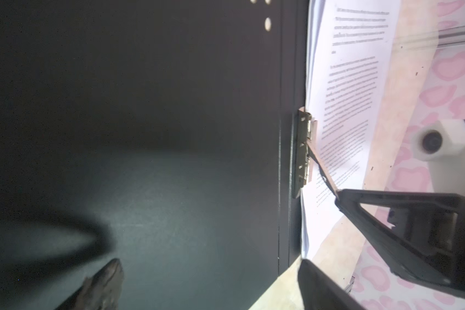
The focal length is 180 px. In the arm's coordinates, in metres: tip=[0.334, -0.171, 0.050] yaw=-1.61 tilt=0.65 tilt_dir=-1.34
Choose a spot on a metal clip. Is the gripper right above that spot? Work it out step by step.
Metal clip: pixel (304, 150)
Going straight down, the gripper lands at: (177, 236)
Gap right in the image ≈ 0.142 m
Gap up in the image ≈ 0.034 m
Image right, in the arm's axes = (cos(yaw), sin(yaw)) = (cos(-1.61), sin(-1.61)) = (-0.039, -0.999)
Image up, in the arm's axes = (-sin(yaw), cos(yaw)) = (0.999, -0.039)
Move = gap right * image right + gap up * image up = 0.142 * (-0.039, -0.999) + 0.034 * (0.999, -0.039) = (0.028, -0.143) m
New position = tip + move = (0.334, -0.171) + (0.028, -0.143) = (0.362, -0.314) m
Length of the move = sqrt(0.028^2 + (-0.143)^2) = 0.146 m
Lined up (within 0.02 m)? 0.146 >= 0.02, so no
